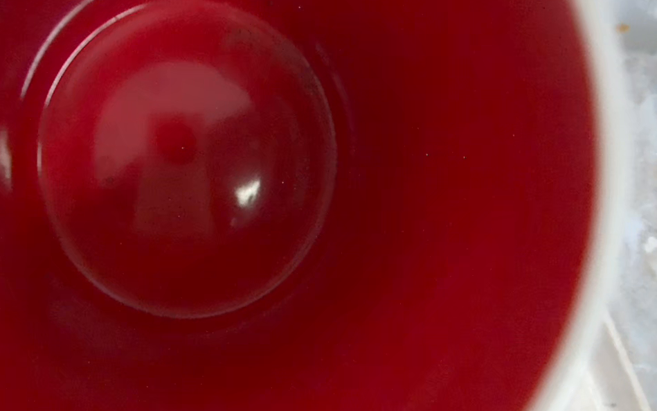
direct distance the spot at 580,397–the spot at 593,103 (centimetres) = 18
measured distance the spot at 605,257 to the spot at 559,369 (centimetres) = 1
relative depth the spot at 633,95 wrt the spot at 593,103 (centimetres) = 16
the spot at 651,337 ↔ the spot at 633,95 distance (centimetres) = 9
viewer distance to the spot at 605,257 (centimetres) = 6
farther one between the spot at 559,369 and the spot at 580,397 = spot at 580,397
